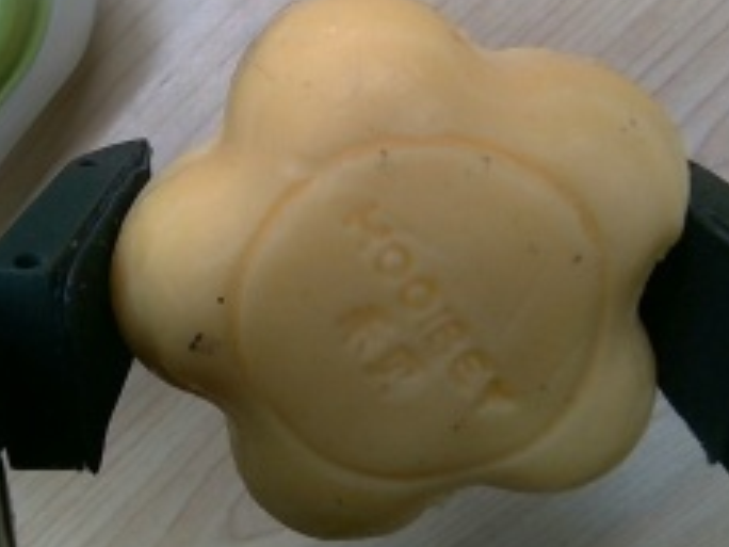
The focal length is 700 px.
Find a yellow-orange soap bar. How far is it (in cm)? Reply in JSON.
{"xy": [385, 257], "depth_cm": 6.6}
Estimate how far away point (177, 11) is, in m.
0.13
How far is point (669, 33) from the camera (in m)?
0.12
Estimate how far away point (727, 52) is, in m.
0.12
